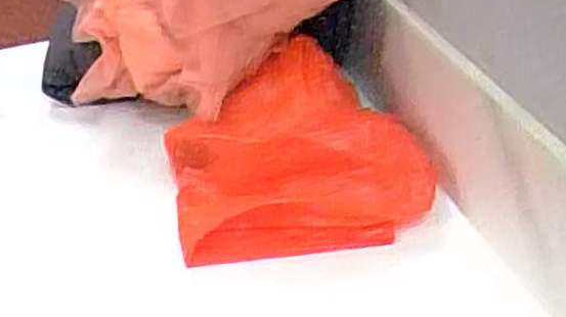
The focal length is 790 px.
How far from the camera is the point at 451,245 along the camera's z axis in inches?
26.72

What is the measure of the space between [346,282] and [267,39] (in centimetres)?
23.2

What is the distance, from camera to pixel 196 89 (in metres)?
0.739

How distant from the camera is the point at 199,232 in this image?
0.684m

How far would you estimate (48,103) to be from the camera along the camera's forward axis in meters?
0.877

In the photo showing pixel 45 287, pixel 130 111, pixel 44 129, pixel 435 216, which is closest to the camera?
pixel 435 216

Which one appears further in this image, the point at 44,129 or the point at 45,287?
the point at 45,287

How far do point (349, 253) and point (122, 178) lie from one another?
0.324 meters

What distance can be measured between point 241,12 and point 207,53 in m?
0.050

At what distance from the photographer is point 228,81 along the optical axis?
71.5cm

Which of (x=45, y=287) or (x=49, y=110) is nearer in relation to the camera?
(x=49, y=110)

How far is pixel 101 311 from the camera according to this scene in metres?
1.011

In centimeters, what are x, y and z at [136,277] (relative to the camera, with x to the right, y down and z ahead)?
(-17.8, 14.5, 95.7)

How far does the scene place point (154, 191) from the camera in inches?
34.95

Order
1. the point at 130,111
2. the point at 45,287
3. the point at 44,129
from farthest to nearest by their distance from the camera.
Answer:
the point at 45,287 → the point at 44,129 → the point at 130,111

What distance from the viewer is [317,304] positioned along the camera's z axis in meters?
0.734

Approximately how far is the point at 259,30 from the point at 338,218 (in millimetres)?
183

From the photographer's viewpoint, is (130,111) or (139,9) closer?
(139,9)

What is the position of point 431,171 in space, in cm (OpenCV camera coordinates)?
(12.9, 1.1, 68.4)

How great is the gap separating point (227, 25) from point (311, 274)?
0.236m

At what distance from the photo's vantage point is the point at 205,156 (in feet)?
2.347

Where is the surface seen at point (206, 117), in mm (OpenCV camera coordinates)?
(-69, -38, 713)

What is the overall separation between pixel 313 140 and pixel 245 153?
0.209 feet
